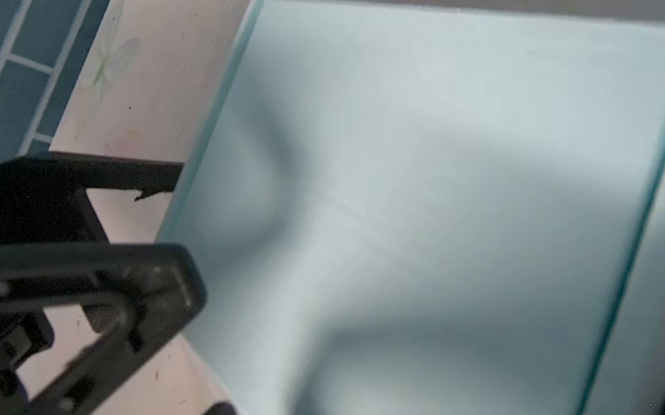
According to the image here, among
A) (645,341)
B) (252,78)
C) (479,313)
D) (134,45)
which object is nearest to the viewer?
(645,341)

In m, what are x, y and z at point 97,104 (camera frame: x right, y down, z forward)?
(-0.183, -0.081, 0.434)

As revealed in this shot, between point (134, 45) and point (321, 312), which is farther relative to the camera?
point (134, 45)

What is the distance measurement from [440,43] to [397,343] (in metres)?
0.061

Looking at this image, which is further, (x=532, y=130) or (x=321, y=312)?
(x=321, y=312)

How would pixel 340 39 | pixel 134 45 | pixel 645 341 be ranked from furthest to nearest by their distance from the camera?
pixel 134 45, pixel 340 39, pixel 645 341

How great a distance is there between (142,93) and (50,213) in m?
0.186

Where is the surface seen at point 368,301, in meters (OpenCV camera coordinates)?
(0.009, 0.018, 0.104)

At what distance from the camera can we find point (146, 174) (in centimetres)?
19.3

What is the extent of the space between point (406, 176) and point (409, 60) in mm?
27

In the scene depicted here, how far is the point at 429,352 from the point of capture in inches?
3.54

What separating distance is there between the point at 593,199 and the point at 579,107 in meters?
0.016

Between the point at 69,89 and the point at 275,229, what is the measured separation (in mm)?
504

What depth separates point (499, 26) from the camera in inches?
3.58

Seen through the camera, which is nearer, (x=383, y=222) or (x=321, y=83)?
(x=383, y=222)

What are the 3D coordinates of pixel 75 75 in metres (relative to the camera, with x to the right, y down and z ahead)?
(-0.254, -0.131, 0.554)

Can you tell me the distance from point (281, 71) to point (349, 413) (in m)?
0.093

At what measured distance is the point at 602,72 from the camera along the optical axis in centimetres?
7.2

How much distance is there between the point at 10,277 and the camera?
0.353 ft

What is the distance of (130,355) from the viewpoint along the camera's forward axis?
116 mm

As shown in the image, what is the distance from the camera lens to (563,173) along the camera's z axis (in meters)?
0.075

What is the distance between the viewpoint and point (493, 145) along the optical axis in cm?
8.7

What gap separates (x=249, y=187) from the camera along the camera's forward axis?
0.488 ft
